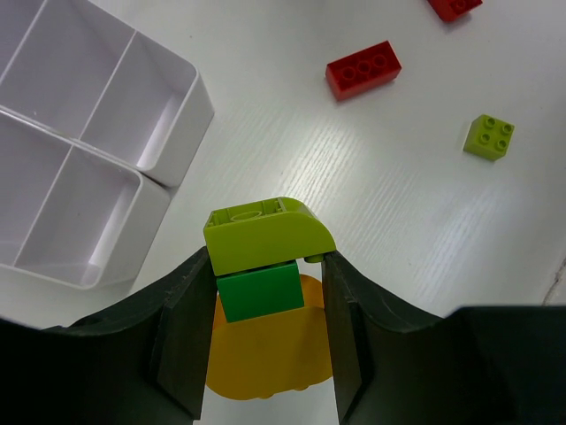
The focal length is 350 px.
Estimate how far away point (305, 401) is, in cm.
30.3
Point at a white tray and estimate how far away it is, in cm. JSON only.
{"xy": [81, 74], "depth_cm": 28.8}
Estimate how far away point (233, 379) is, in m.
0.142
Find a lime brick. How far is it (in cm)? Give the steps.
Location: (488, 141)
Endpoints: (482, 157), (496, 119)
Apparent span = sqrt((496 - 482)**2 + (157 - 119)**2) = 40 px
Physical span ~ 3.6 cm
Depth = focal length * physical span / apparent span = 350 * 3.6 / 40 = 31.5 cm
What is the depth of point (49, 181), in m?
0.304
